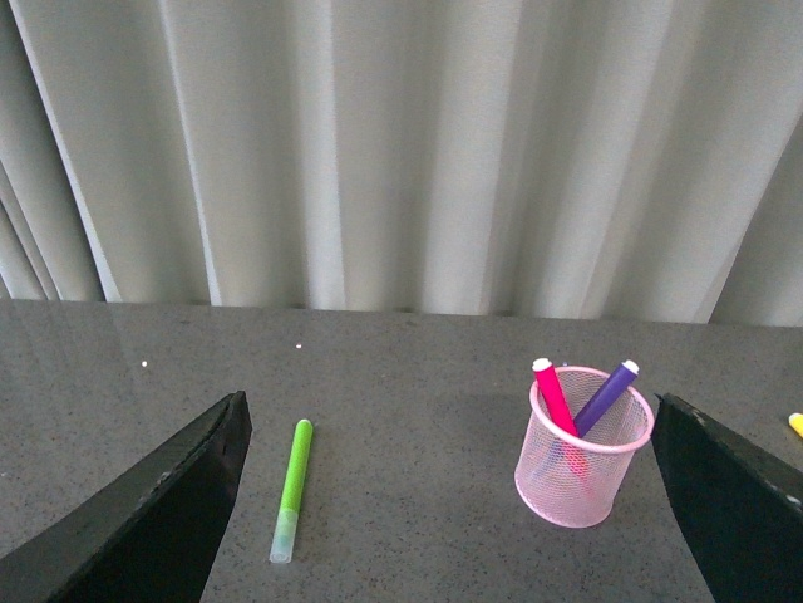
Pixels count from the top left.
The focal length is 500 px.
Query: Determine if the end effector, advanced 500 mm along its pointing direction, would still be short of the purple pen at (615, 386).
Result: No.
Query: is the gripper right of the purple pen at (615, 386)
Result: No.
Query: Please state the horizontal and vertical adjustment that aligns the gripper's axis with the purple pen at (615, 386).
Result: Right by 144 mm and down by 156 mm.
